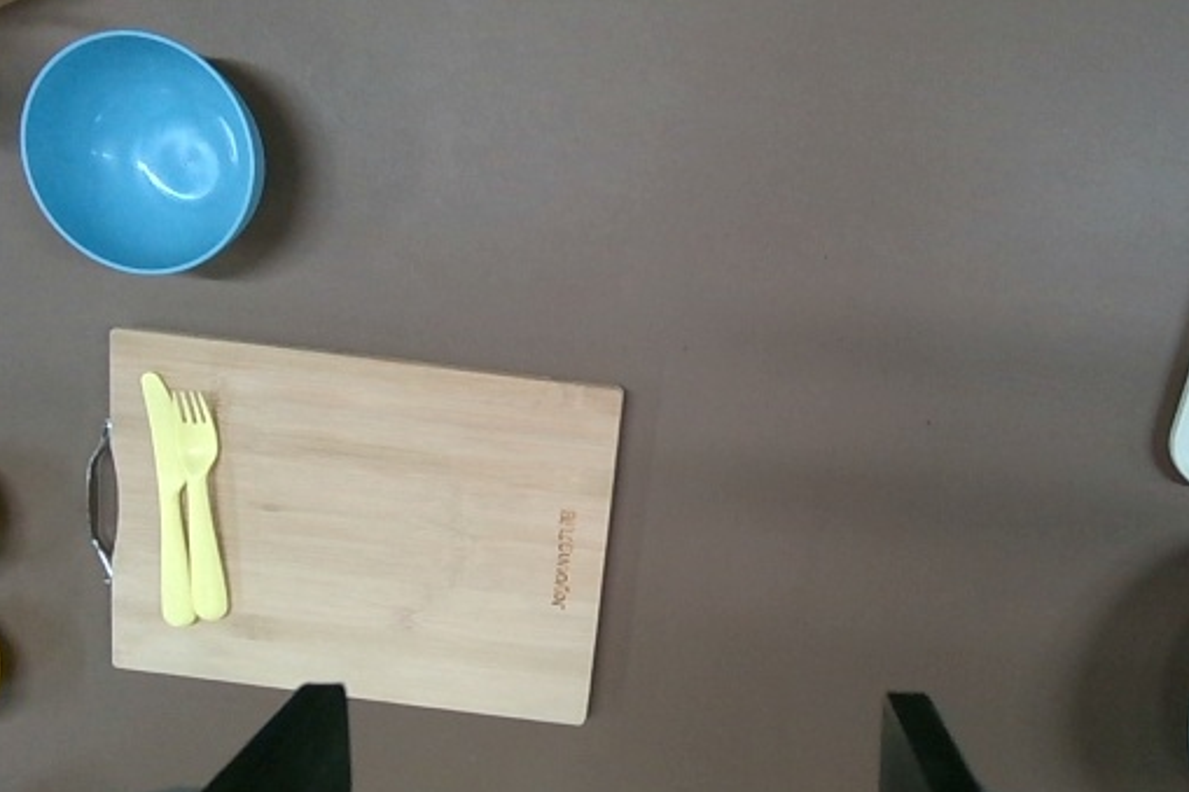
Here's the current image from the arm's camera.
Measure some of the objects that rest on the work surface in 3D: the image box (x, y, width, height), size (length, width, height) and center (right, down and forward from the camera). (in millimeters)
- blue bowl: [21, 30, 243, 243]; [129, 127, 47]; [-264, -143, 566] mm

